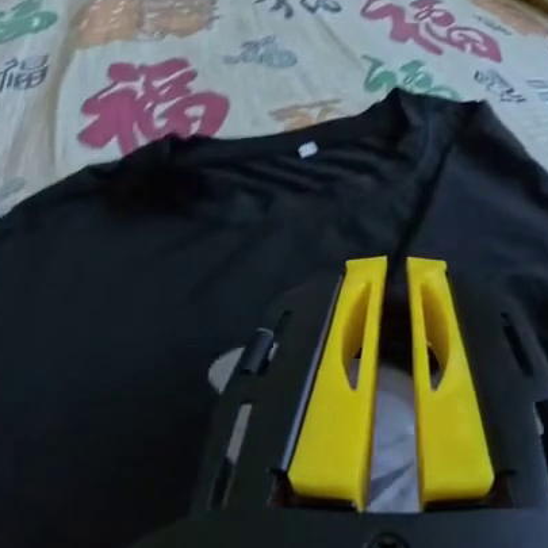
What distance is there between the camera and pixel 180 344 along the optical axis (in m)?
0.215

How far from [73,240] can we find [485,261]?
28.2 centimetres

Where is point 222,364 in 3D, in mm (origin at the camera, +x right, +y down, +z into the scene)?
(-30, 49, 211)

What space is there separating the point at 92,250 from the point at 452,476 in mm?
241

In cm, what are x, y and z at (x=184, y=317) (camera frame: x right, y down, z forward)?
(-5.2, 2.5, 22.3)

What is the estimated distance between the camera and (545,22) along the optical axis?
587mm

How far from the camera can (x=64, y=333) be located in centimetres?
21.9

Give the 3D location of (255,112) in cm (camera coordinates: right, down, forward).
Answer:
(-2.2, -13.6, 31.6)

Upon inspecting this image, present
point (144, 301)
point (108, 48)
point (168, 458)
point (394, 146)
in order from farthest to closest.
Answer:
point (108, 48) → point (394, 146) → point (144, 301) → point (168, 458)

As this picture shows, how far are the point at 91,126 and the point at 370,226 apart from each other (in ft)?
0.827

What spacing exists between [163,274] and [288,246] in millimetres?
80

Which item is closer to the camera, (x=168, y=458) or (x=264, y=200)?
(x=168, y=458)

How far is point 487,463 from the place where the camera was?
5.7 centimetres

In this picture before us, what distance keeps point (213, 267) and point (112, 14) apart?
420 millimetres

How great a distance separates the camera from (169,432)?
0.627 feet

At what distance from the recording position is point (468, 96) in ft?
1.148

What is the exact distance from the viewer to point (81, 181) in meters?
0.259

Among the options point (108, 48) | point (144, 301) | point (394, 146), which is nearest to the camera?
point (144, 301)

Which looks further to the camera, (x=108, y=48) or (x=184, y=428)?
(x=108, y=48)

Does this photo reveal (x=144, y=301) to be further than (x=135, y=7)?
No

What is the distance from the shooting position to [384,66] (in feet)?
1.198

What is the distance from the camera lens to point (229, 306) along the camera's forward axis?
22.7cm

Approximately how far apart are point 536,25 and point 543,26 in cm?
2.5
